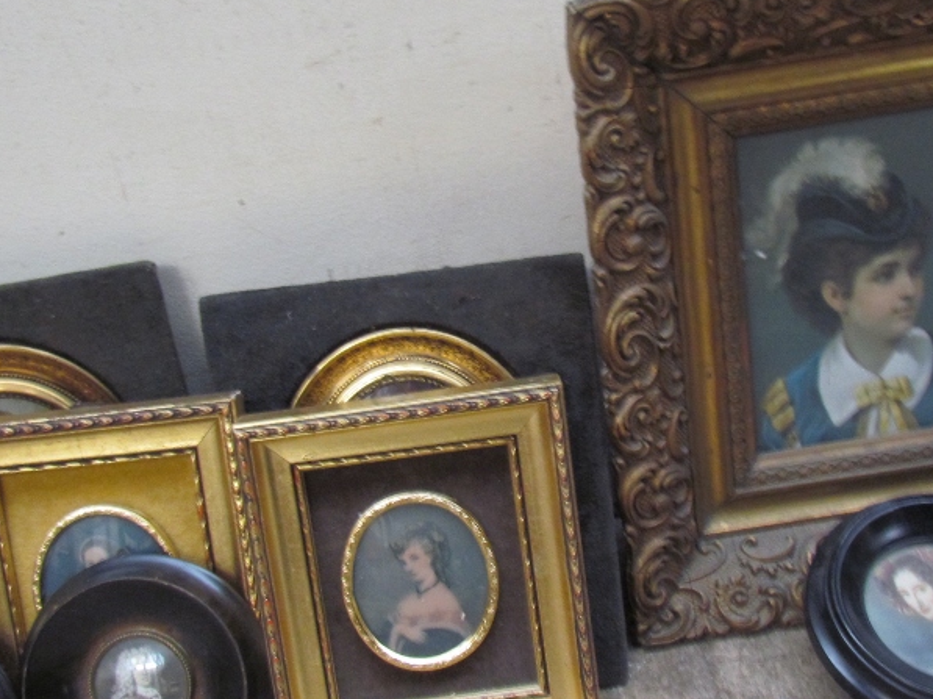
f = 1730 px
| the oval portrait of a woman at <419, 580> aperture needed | 5.9 centimeters |
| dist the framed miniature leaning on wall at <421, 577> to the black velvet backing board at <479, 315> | 10.8 centimeters |
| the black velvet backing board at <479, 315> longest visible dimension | 17.3 centimeters |
